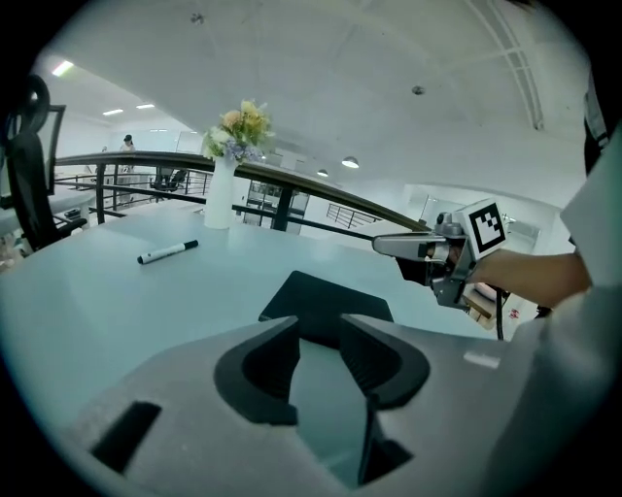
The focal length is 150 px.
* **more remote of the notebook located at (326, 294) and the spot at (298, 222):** spot at (298, 222)
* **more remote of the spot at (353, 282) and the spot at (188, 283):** spot at (353, 282)
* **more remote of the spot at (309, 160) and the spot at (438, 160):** spot at (309, 160)
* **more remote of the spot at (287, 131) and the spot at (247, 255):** spot at (287, 131)
